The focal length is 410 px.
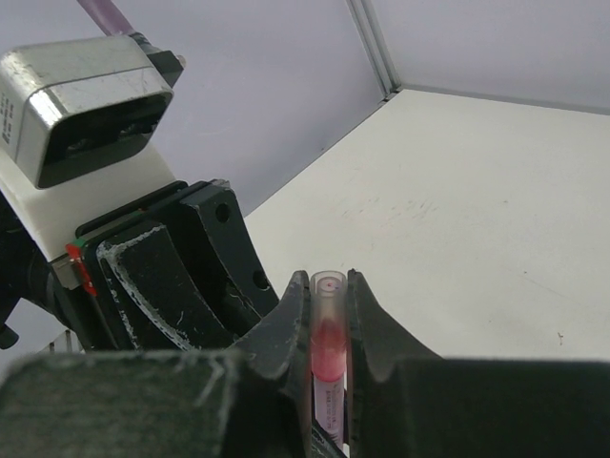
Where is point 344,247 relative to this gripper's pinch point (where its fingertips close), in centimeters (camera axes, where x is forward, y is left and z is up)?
(36.9, -4.1, -0.4)

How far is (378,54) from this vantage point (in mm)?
779

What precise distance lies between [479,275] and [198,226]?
12.66 inches

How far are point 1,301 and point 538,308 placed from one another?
1.256 ft

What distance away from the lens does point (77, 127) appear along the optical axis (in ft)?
0.377

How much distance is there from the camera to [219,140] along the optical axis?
0.720m

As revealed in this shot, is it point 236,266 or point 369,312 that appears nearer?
point 369,312

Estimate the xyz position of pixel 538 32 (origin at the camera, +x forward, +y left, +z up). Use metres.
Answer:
(0.499, -0.297, 0.249)

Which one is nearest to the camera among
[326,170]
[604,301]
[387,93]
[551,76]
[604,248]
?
[604,301]

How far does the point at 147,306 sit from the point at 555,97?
1.962 ft

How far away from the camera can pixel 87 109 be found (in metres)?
0.110

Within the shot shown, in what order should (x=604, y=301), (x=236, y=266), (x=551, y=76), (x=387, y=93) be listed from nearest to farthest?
(x=236, y=266), (x=604, y=301), (x=551, y=76), (x=387, y=93)

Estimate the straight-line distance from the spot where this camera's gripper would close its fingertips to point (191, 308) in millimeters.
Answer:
52

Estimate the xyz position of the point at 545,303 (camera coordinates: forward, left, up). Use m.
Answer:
(0.343, -0.211, -0.066)

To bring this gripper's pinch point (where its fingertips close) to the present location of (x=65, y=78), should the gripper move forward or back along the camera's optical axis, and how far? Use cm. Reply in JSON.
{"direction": "back", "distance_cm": 3.8}

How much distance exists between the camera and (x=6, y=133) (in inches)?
4.95

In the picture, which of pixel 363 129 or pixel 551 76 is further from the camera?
pixel 363 129

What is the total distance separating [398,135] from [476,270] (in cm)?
31.2

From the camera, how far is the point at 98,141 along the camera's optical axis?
13.0 centimetres

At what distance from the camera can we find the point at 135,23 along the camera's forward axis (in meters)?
0.596

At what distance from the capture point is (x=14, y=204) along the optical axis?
13.8 cm

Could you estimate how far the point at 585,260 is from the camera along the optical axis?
35.3 centimetres

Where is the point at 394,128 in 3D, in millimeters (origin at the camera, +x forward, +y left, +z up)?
(672, -148, 166)

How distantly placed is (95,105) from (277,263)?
451 millimetres

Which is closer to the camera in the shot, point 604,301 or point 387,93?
point 604,301

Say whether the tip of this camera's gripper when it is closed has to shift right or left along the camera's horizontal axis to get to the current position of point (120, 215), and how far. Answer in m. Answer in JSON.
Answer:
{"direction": "left", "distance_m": 0.076}

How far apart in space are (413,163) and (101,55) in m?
0.507
